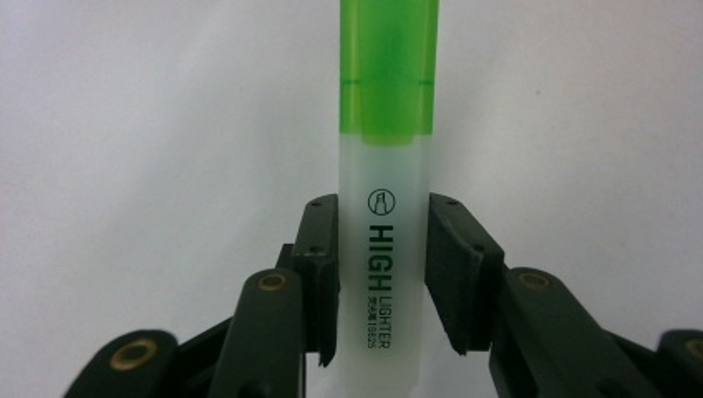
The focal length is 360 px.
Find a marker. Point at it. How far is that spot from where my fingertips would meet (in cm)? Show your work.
Where the fingertips would meet: at (382, 223), depth: about 11.4 cm
Marker: at (388, 27), depth: about 7.6 cm
Forward = object depth - fingertip depth = 7.6 - 11.4 = -3.8 cm
Right of the fingertips: about -0.2 cm
Down from the fingertips: about -4.4 cm
Distance = sqrt(forward^2 + right^2 + down^2) = sqrt((-3.8)^2 + (-0.2)^2 + (-4.4)^2) = 5.8 cm
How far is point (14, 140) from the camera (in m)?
0.177
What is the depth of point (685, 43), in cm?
14.8
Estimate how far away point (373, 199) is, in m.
0.086
